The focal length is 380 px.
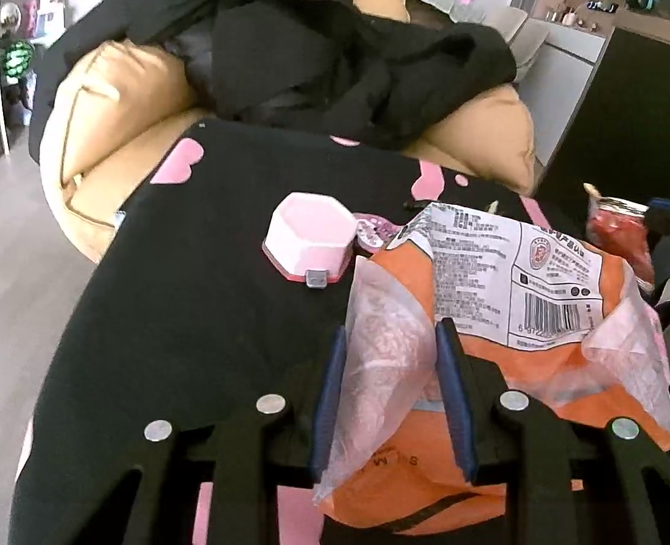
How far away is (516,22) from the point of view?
1.600 m

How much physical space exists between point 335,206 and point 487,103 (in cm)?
36.1

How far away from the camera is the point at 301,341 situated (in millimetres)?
231

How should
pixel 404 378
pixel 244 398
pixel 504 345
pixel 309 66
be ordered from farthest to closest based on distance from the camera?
pixel 309 66
pixel 244 398
pixel 504 345
pixel 404 378

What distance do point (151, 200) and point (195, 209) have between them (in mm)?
40

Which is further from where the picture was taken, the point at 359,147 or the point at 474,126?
the point at 474,126

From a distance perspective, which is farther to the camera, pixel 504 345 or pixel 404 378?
pixel 504 345

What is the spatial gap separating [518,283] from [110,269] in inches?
9.56

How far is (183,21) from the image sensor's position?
0.385 metres

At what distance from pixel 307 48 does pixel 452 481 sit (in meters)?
0.512

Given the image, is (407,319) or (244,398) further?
(244,398)

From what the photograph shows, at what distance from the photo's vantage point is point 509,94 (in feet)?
1.599

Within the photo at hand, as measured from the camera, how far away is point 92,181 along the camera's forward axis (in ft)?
1.221

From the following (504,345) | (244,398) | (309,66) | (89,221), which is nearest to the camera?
(504,345)

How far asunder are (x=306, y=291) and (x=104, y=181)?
0.304 m

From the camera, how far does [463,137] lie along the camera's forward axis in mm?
506

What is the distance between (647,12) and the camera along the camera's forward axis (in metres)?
0.425

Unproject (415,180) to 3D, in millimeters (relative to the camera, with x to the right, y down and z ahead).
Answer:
(93, -107, 418)

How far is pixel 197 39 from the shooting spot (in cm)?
40.2

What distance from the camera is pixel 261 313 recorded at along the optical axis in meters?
0.237

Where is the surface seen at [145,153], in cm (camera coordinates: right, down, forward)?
(-24.1, -14.0, 40.9)

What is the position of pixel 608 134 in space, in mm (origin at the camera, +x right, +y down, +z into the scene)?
(559, -281, 584)

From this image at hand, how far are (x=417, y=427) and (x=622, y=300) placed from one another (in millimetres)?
110
